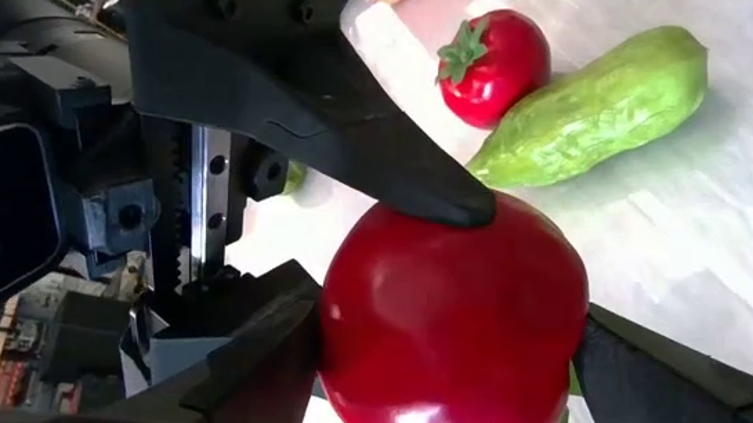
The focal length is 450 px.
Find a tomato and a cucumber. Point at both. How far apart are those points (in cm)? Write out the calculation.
Tomato: pixel (455, 303), depth ≈ 8.6 cm
Cucumber: pixel (615, 105), depth ≈ 20.4 cm
Offset across the image ≈ 11.4 cm
Depth offset = 20.4 - 8.6 = 11.8 cm
Total distance = √(offset across the image² + depth offset²) = √(11.4² + 11.8²) = 16.4 cm
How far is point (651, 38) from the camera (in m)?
0.196
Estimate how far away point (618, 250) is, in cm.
22.3
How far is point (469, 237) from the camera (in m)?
0.088
